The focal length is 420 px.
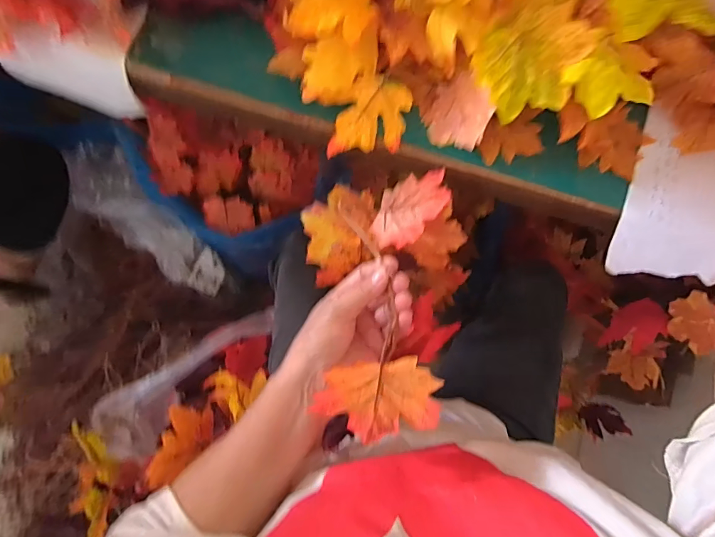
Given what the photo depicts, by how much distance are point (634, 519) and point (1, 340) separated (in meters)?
1.46

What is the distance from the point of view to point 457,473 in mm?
297

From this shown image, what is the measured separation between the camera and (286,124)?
43.8 centimetres

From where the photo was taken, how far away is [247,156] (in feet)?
2.83

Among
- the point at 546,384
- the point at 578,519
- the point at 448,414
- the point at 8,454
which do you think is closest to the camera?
the point at 578,519

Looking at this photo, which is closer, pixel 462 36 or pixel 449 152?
pixel 462 36

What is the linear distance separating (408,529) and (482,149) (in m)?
0.34

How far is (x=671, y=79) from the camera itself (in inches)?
15.27

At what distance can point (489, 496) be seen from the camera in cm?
27.2

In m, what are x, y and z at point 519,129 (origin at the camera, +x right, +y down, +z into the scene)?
(0.166, -0.142, 0.409)

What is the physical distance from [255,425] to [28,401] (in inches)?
32.89

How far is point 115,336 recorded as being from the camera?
889 mm

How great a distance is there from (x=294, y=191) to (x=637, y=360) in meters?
0.70

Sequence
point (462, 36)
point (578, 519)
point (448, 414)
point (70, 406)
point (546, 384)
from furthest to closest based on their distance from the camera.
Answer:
point (70, 406) > point (546, 384) > point (448, 414) > point (462, 36) > point (578, 519)

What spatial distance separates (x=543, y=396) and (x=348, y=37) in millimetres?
489

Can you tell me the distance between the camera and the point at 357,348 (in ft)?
1.22

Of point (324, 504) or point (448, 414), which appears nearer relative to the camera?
point (324, 504)

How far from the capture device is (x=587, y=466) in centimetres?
99.0

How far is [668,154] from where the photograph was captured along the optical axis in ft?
1.32

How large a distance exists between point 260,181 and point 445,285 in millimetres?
480

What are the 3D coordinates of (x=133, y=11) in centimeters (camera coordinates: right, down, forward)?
(-21.7, -25.3, 43.8)

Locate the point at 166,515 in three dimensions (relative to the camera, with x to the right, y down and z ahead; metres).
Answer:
(-0.152, 0.199, 0.357)

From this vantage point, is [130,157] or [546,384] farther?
[130,157]
